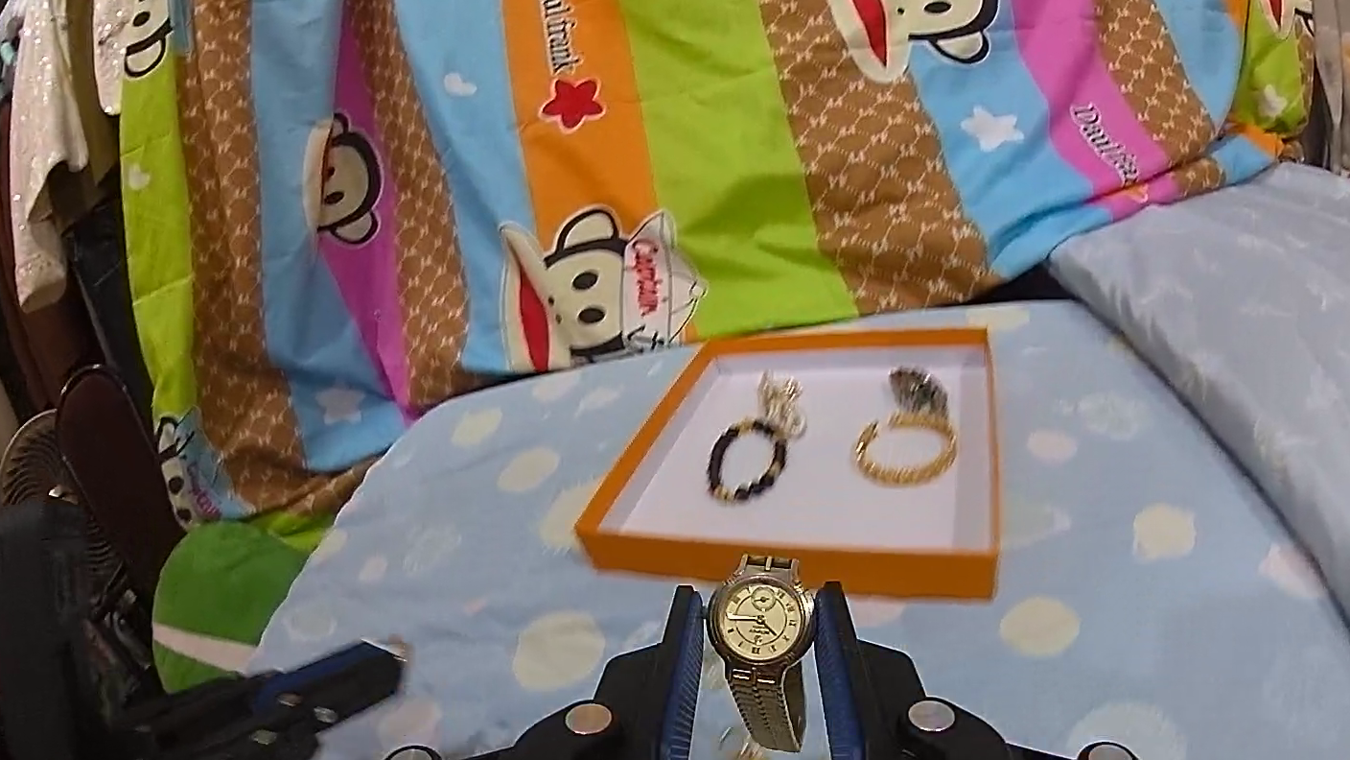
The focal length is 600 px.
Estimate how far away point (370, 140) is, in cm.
56.8
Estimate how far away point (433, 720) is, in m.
0.25
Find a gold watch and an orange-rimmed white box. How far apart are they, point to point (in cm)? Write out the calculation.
Gold watch: pixel (758, 612), depth ≈ 11.2 cm
Orange-rimmed white box: pixel (663, 539), depth ≈ 27.7 cm
Offset across the image ≈ 4.7 cm
Depth offset = 27.7 - 11.2 = 16.5 cm
Distance = √(offset across the image² + depth offset²) = √(4.7² + 16.5²) = 17.2 cm
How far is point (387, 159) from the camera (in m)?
0.58
